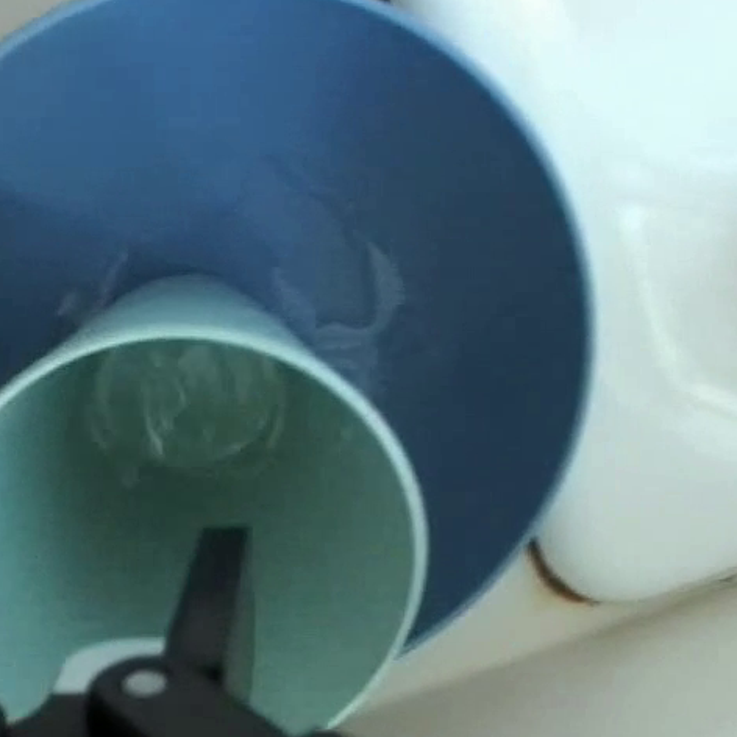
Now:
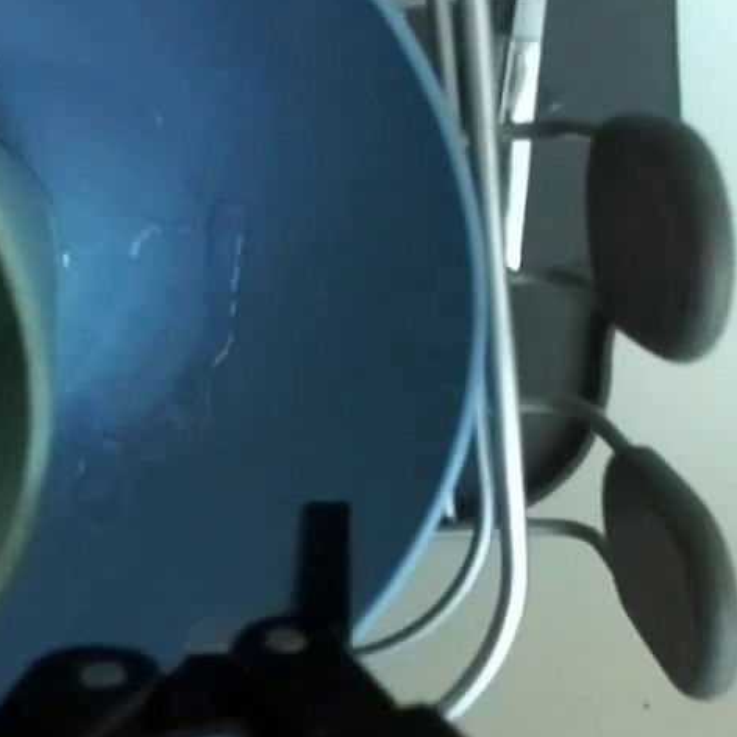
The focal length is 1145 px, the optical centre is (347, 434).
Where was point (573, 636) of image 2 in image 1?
out of view
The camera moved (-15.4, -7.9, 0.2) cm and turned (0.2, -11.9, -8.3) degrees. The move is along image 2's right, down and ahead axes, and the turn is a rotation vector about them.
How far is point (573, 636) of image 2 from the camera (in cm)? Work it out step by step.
Same point in image 1: out of view, so can't triangulate
Estimated depth: about 34.2 cm
